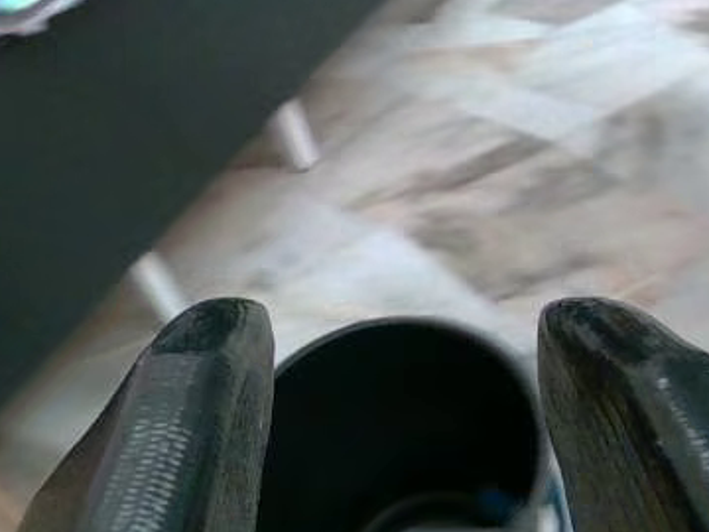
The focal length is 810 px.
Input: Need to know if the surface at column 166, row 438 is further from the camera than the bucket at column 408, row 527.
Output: No.
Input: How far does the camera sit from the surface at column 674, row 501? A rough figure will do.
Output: I'd say 6 cm.
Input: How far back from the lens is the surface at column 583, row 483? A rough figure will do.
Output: Its depth is about 9 cm.
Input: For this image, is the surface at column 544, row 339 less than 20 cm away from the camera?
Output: Yes.
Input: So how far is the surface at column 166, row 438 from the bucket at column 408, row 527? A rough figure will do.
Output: They're about 88 cm apart.
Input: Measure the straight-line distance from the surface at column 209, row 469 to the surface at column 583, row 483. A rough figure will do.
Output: About 5 cm, straight-line.
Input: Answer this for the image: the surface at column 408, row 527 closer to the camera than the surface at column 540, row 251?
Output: Yes.
